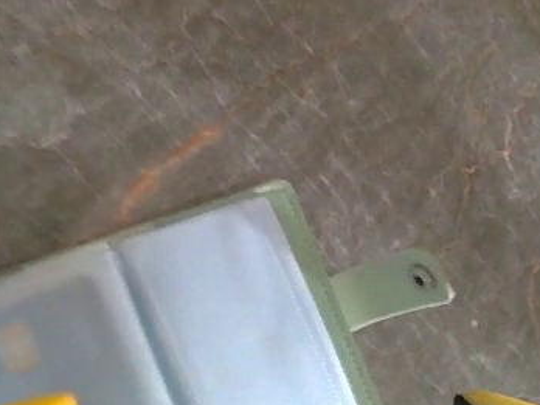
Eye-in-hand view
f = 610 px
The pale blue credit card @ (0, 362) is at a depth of 6.1 inches.
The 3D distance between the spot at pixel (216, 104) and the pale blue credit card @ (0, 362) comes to 4.7 inches.
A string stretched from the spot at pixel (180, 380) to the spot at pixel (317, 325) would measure 2.2 inches.
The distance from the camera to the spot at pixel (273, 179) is 9.3 inches.
